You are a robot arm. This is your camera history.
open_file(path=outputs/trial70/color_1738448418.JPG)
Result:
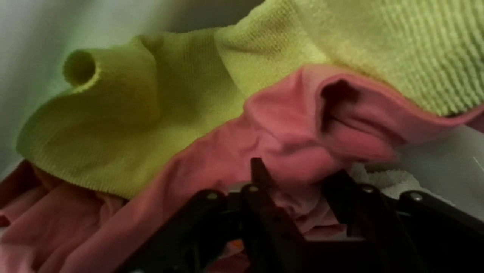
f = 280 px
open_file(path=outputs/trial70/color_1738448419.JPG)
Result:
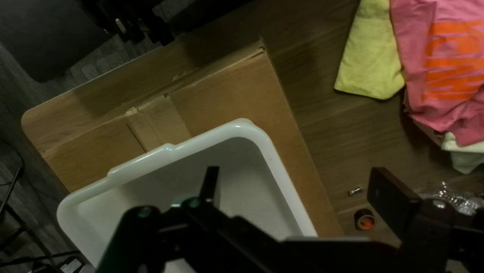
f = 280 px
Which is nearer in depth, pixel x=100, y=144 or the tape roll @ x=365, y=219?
pixel x=100, y=144

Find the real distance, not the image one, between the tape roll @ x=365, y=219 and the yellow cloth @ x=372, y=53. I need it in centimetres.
41.2

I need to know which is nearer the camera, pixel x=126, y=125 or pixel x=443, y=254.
pixel x=443, y=254

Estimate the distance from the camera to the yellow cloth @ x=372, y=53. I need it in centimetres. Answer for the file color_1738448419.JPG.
56.2

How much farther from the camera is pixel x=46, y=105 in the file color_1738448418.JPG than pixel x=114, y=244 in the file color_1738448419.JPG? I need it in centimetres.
3.3

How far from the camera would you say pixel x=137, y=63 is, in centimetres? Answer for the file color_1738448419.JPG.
60.8

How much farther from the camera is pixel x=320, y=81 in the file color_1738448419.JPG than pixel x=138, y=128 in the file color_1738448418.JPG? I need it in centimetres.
42.6

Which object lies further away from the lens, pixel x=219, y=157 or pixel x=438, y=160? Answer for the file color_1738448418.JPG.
pixel x=438, y=160

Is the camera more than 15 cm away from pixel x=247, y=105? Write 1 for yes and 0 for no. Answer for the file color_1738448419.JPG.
1

